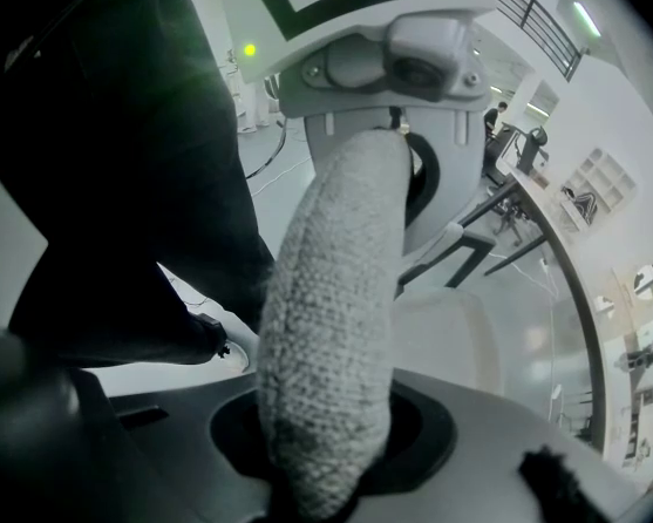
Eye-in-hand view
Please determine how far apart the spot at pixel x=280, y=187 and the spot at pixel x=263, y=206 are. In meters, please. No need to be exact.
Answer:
0.28 meters
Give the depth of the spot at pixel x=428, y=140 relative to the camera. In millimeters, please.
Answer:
70 millimeters
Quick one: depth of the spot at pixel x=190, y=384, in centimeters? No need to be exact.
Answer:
62 centimeters
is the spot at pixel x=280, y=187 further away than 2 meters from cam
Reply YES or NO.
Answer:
NO
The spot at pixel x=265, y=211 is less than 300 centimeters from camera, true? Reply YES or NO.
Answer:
YES
